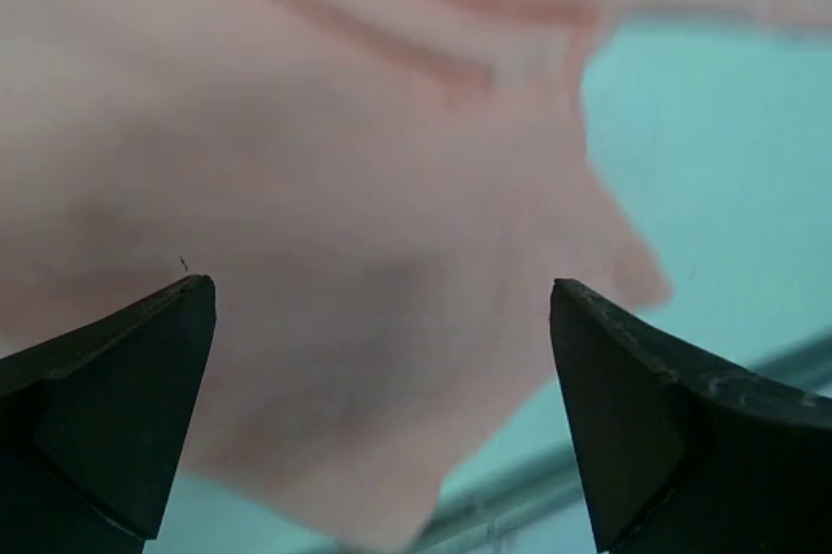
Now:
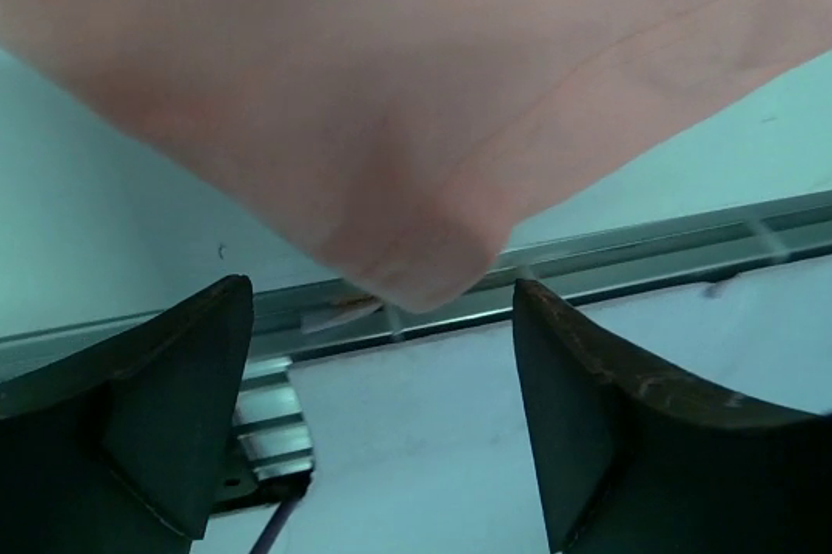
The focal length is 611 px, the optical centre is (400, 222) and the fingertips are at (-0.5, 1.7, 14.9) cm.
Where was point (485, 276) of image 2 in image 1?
[438, 512]
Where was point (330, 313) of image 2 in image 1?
out of view
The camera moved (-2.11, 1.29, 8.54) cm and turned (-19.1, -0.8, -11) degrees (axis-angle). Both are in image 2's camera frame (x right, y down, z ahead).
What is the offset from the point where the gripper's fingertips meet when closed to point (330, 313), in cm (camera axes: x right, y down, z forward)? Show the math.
Match in image 1: out of view, so can't triangulate
Depth by eye ≈ 19.7 cm
Right of the camera = (x - centre x) * depth / focal length = (330 - 400) * 19.7 / 611 = -2.3 cm
Down from the camera = (y - centre y) * depth / focal length = (313 - 222) * 19.7 / 611 = 2.9 cm
Offset = (right, down, depth) - fingertips = (-2.3, 2.9, 19.7) - (-0.5, 1.7, 14.9) = (-1.8, 1.2, 4.8) cm
Between the fingers? no
